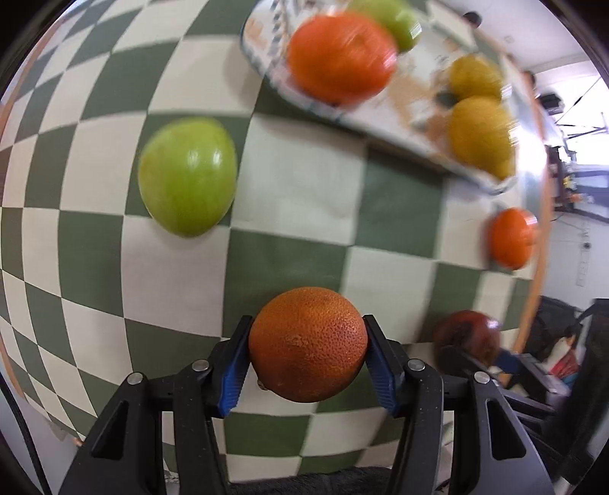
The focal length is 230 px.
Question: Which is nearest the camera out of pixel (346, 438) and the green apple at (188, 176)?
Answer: The closer one is the green apple at (188, 176).

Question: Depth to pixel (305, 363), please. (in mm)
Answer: The camera is 79 mm from pixel (305, 363).

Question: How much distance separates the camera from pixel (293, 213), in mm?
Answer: Its depth is about 141 mm.

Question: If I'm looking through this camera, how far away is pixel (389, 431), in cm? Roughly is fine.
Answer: Its depth is about 20 cm.

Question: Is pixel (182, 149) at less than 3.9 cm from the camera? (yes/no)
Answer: No.

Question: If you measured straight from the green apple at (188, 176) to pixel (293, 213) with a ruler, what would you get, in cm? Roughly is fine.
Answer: ~7 cm

